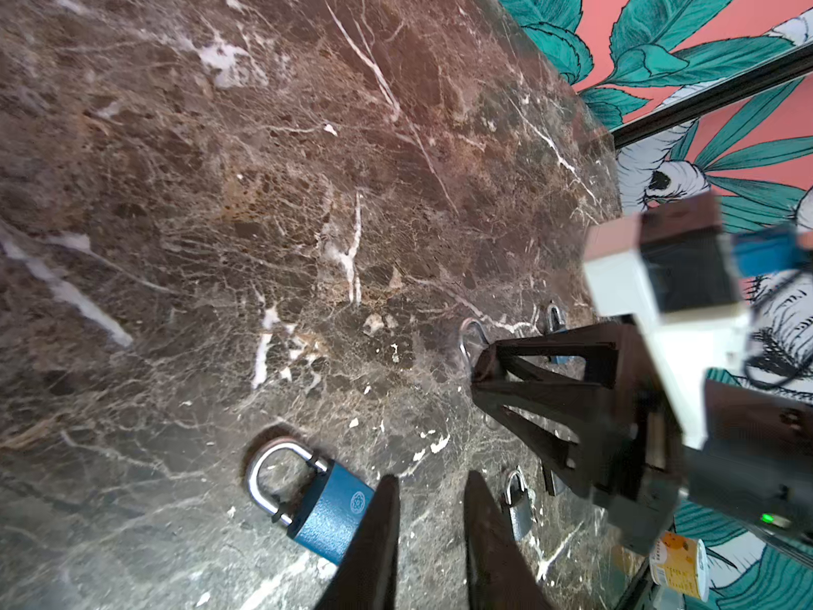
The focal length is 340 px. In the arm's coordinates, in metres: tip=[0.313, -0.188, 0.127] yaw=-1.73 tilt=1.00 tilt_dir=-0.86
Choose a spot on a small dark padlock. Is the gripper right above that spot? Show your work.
Small dark padlock: pixel (517, 507)
Going straight down, the gripper lands at: (269, 444)
Offset right in the picture ≈ 0.216 m
Offset up in the picture ≈ -0.072 m
Picture right, in the arm's axes = (cos(yaw), sin(yaw)) = (cos(-1.73), sin(-1.73)) = (-0.159, -0.987)
Picture up, in the arm's axes = (-sin(yaw), cos(yaw)) = (0.987, -0.159)
Move = offset right × picture right + offset up × picture up = 0.216 × (-0.159, -0.987) + (-0.072) × (0.987, -0.159) = (-0.105, -0.202) m
New position = tip + move = (0.313, -0.188) + (-0.105, -0.202) = (0.208, -0.390) m
Distance to move = √((-0.105)² + (-0.202)²) = 0.228 m
Lined up (within 0.02 m)? 0.228 ≥ 0.02, so no
